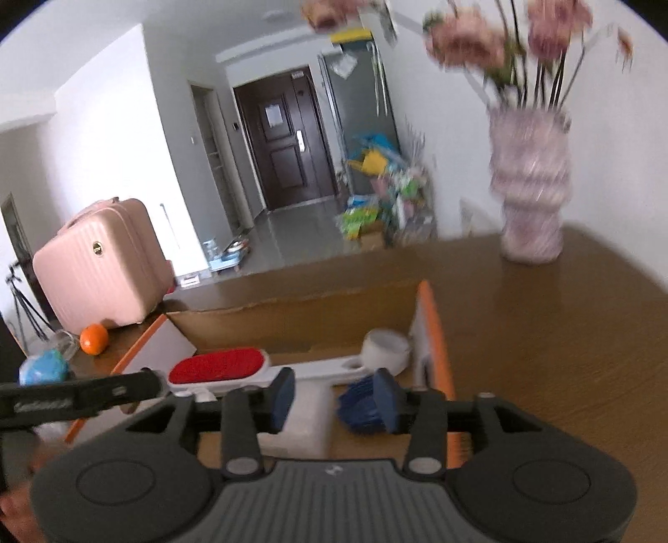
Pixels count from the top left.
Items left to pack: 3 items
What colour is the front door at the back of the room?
Dark brown
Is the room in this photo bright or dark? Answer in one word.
Bright
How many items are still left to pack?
There are 3 items left to pack.
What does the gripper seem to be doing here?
It seems to be reaching toward an open box of household items on a table, perhaps to pick something up or put it in.
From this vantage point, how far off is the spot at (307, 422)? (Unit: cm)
Approx. 21.6 centimeters
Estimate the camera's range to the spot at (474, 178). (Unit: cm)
Approx. 111.4 centimeters
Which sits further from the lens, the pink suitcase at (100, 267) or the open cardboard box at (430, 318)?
The pink suitcase
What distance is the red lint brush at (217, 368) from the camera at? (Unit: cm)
Approx. 31.5 centimeters
